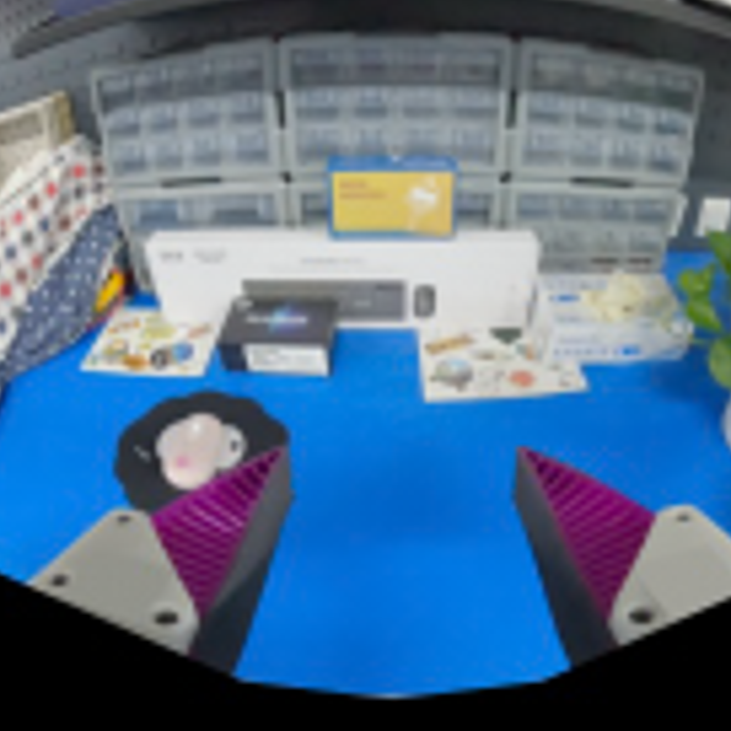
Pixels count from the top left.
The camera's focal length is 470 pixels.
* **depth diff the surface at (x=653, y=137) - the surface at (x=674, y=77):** 6.6 cm
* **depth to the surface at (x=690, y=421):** 49.0 cm
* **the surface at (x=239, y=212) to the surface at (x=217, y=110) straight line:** 14.9 cm
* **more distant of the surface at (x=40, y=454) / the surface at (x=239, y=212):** the surface at (x=239, y=212)
